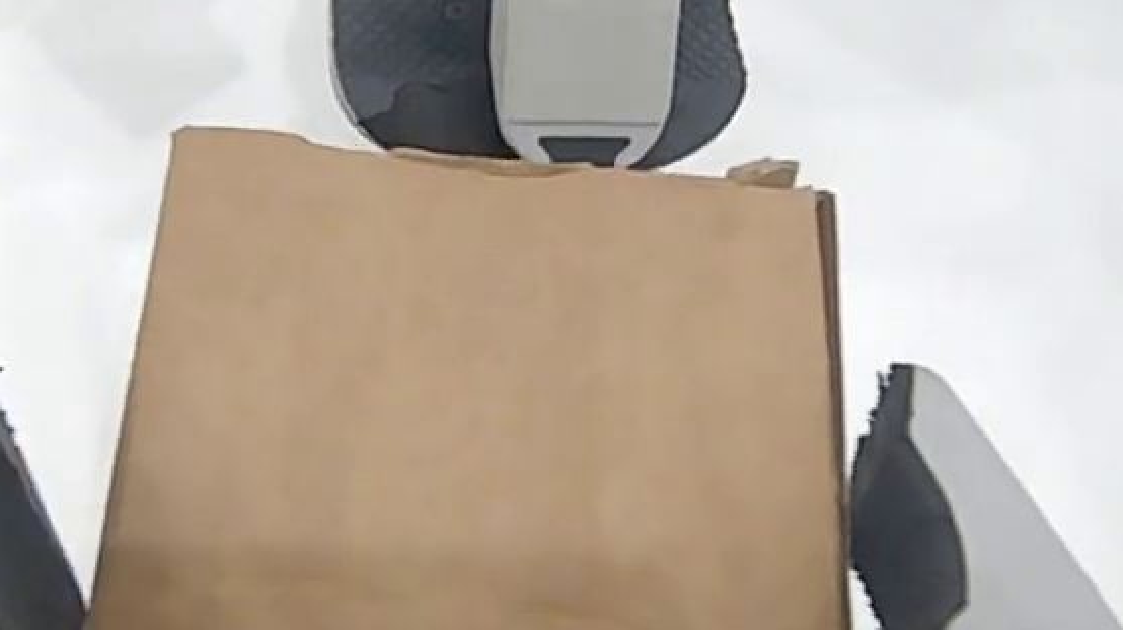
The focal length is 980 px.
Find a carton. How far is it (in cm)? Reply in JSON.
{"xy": [477, 497], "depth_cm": 10.4}
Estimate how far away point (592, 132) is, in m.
0.12
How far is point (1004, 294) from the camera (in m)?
0.22
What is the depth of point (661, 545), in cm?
10.3
